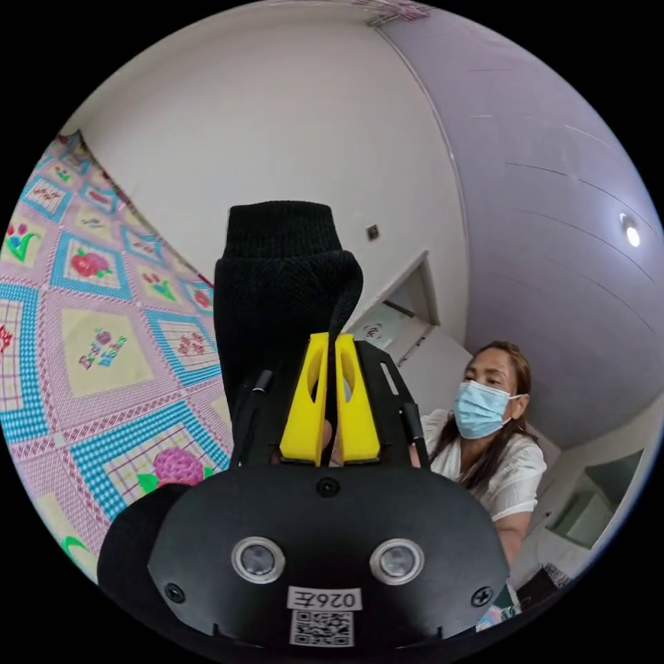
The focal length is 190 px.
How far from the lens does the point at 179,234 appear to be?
2.193 feet

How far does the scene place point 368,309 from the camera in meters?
1.50

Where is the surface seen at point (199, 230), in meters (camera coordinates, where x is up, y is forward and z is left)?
(0.509, 0.712, 0.646)

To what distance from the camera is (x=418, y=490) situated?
0.04 m

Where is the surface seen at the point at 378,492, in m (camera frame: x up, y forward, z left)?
(-0.044, 0.044, -0.012)

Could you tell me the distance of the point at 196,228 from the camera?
2.296 ft

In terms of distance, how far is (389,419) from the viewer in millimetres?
72

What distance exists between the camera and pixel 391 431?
0.222ft

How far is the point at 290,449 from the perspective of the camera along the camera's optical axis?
0.06 meters

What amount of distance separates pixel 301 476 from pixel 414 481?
0.03 m

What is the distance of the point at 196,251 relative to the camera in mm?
754

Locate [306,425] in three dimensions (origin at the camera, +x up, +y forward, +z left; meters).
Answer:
(-0.034, 0.070, 0.011)

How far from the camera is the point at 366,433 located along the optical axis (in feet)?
0.22
